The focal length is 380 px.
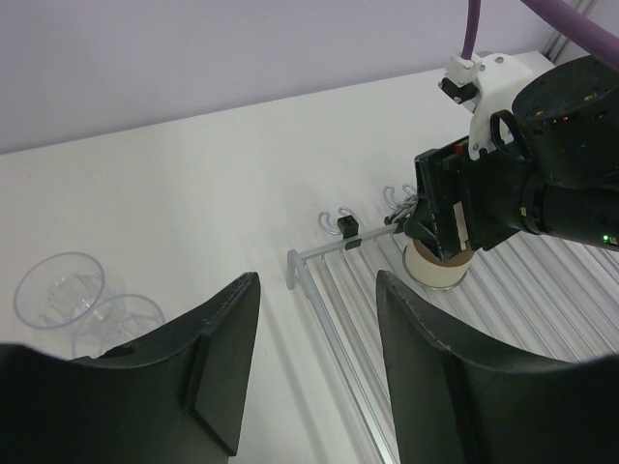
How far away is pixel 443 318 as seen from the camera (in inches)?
3.77

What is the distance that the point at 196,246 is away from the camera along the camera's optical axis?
0.509 metres

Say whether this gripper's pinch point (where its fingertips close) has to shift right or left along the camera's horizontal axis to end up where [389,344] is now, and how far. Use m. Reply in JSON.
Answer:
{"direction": "right", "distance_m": 0.023}

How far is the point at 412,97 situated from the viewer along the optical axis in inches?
27.88

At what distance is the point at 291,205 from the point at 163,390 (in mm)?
498

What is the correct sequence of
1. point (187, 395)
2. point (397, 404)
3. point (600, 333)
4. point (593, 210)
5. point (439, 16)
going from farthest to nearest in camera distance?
point (439, 16), point (600, 333), point (593, 210), point (397, 404), point (187, 395)

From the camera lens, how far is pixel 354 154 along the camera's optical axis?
24.39 inches

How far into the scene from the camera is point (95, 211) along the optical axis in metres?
0.530

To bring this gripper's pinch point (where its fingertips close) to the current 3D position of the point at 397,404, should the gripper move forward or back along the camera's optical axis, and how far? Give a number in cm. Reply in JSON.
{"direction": "back", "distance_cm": 3.9}

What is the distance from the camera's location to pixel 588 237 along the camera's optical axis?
0.773 feet

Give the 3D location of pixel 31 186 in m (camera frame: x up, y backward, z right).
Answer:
(0.068, -0.549, -0.416)

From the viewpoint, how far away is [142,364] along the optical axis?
6.0 centimetres

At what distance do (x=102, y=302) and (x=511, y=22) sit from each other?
873 mm

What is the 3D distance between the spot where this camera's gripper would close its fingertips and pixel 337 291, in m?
0.340

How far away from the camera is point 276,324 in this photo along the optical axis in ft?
1.494

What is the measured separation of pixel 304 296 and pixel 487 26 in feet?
2.137

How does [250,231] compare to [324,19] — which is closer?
[250,231]

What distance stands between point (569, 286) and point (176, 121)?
648 millimetres

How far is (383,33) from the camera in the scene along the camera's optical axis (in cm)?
66.0

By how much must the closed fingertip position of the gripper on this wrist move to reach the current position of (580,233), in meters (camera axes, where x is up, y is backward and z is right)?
(0.019, -0.089, 0.169)

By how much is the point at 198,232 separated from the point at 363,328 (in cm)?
25.6

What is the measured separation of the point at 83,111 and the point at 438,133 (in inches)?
22.77

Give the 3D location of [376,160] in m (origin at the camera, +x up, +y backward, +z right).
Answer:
(0.116, -0.613, 0.101)

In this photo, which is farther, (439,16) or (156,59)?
(439,16)

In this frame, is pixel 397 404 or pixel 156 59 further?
pixel 156 59

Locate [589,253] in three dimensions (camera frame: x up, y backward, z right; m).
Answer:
(-0.030, -0.532, 0.392)

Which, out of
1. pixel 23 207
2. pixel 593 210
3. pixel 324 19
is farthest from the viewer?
pixel 324 19
